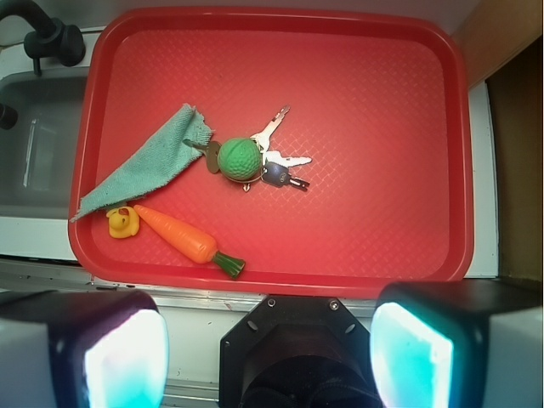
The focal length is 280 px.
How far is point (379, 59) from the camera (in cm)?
30.7
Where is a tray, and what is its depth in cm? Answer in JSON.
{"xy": [375, 246], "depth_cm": 28.7}
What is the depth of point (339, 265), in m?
0.286
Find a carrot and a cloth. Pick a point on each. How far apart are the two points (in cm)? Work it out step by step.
Carrot: pixel (183, 240), depth ≈ 27.8 cm
Cloth: pixel (153, 161), depth ≈ 29.8 cm
Gap in the image plane ≈ 9.0 cm
Depth gap = 29.8 - 27.8 = 2.0 cm
Straight-line distance = sqrt(gap in the image plane^2 + depth gap^2) = sqrt(9.0^2 + 2.0^2) = 9.2 cm
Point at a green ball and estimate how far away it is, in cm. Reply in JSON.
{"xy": [239, 160], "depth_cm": 26.0}
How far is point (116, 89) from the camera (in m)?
0.316
